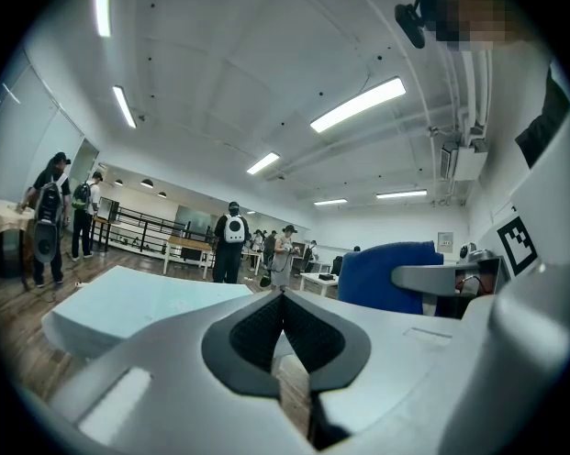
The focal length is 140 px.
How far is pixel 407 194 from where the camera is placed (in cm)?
254.0

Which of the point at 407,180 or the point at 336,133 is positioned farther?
the point at 407,180

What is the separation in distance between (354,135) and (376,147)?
0.562 meters

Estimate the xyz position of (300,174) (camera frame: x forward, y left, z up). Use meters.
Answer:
(4.204, -0.498, 1.673)

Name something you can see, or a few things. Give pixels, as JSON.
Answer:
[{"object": "table", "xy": [127, 298]}]

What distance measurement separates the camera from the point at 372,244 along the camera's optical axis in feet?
14.393

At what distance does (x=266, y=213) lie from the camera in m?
5.056

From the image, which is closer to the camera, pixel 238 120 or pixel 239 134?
pixel 238 120

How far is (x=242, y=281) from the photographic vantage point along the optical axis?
3.505 meters

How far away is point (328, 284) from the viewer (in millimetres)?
2118

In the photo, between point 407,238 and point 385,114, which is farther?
point 407,238

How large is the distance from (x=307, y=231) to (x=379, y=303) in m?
6.504

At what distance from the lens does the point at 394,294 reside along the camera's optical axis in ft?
0.384

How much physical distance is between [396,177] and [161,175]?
6.299 m

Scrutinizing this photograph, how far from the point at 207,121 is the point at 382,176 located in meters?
4.631

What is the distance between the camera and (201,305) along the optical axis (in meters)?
0.724

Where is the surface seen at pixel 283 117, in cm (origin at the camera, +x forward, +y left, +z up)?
(233.7, 2.9, 220.3)

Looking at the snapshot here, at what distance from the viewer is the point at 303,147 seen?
3.025 metres
